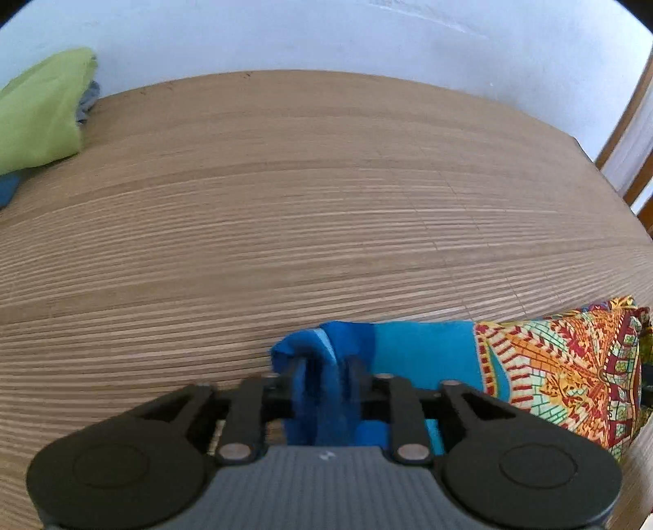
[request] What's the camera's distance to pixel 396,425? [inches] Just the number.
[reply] 2.8
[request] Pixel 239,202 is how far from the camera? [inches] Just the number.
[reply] 9.8
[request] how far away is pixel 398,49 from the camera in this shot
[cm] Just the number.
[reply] 46.6
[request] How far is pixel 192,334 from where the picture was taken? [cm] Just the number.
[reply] 18.1
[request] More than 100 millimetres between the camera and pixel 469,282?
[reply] Yep
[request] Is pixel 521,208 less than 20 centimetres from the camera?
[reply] Nope
